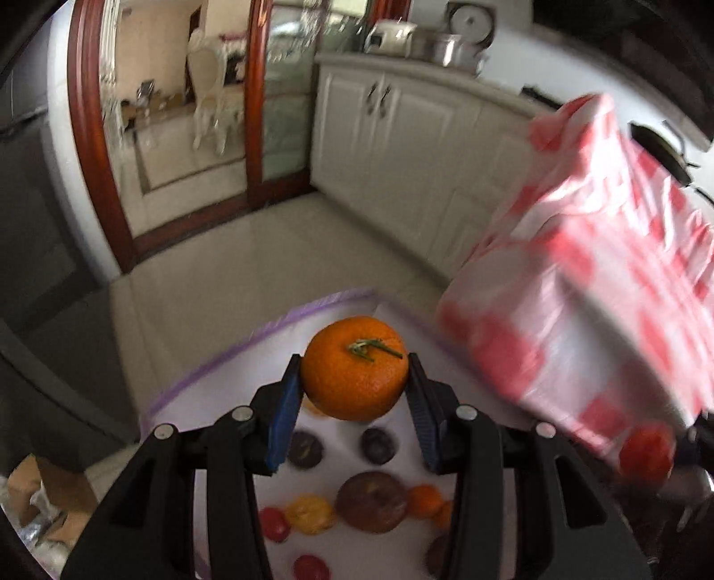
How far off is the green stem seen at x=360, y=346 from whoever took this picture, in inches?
roughly 4.1 in
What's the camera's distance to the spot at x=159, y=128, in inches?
roughly 82.0 in
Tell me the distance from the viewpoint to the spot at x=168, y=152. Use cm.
roughly 178.2 cm
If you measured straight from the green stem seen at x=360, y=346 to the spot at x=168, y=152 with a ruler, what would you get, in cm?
roughly 269.0 cm
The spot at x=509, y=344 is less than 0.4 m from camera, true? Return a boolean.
true
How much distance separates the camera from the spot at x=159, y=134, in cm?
roughly 201.3 cm
